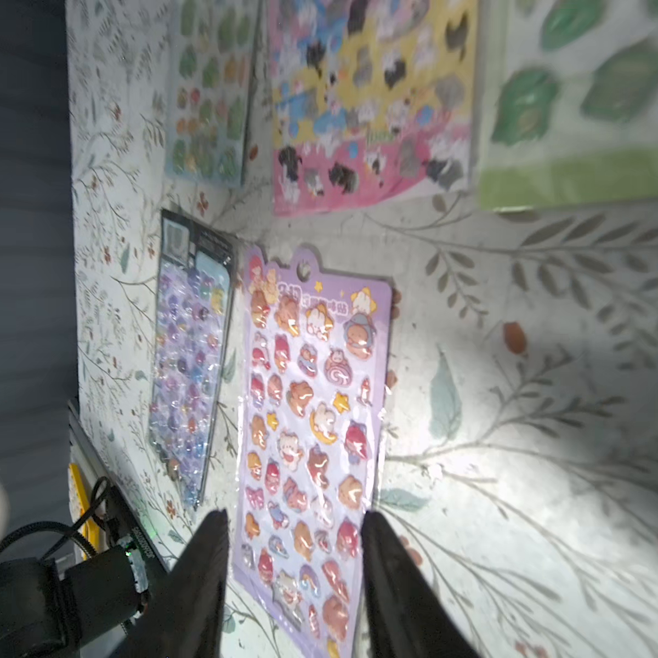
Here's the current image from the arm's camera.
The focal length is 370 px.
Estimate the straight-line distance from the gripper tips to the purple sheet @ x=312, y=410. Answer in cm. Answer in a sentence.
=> From the end effector fingertips to the purple sheet @ x=312, y=410 it is 8.6 centimeters.
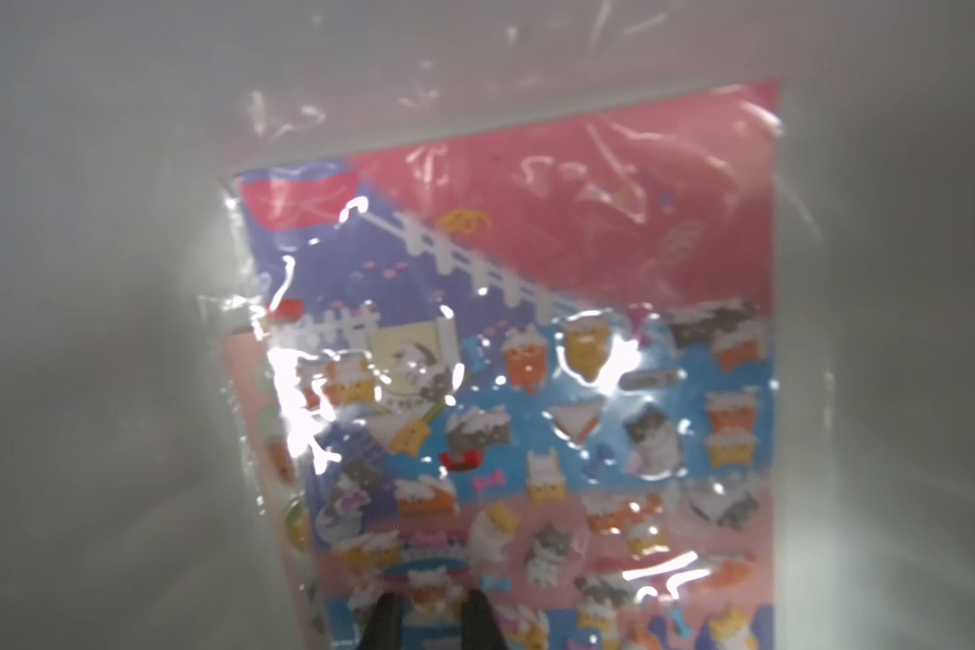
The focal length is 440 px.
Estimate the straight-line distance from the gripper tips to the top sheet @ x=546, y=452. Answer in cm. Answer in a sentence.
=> From the end effector fingertips to the top sheet @ x=546, y=452 it is 4.2 centimeters.
